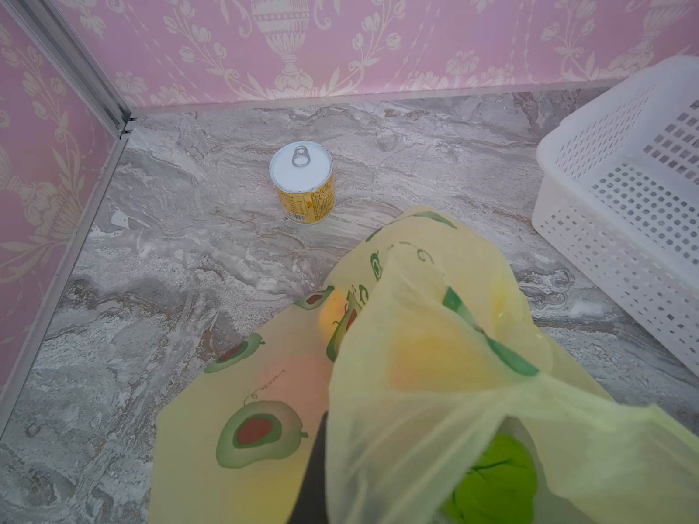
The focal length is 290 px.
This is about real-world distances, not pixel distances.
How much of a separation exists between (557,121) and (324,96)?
36.4 cm

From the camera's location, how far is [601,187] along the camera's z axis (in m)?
0.39

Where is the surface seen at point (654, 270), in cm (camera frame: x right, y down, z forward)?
(25.4, 0.7, 25.4)

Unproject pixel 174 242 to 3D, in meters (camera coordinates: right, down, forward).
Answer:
(-0.226, -0.024, 0.373)

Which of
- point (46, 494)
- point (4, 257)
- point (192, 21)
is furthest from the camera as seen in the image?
point (192, 21)

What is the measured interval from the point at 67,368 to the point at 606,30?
82.7 centimetres

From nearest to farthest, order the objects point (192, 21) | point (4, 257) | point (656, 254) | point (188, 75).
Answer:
point (656, 254), point (4, 257), point (192, 21), point (188, 75)

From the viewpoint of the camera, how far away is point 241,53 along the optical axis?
451mm

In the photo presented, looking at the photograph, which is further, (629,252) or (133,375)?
(133,375)

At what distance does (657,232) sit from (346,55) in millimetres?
471

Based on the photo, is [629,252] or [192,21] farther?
[192,21]

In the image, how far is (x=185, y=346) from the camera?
31.6 cm

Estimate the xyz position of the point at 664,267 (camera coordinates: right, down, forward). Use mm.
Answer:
(241, 3, 233)

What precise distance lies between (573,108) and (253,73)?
511 millimetres

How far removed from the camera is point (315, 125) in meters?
0.46

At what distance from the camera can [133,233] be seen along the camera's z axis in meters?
0.38

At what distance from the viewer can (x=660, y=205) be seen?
37.6 centimetres

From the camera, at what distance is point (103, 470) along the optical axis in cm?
26.8

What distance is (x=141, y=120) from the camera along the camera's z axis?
478 millimetres

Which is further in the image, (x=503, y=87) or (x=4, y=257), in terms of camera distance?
(x=503, y=87)

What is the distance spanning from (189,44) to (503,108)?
496 mm

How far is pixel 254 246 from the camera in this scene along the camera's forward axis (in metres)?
0.37

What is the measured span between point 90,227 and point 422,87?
1.806 feet
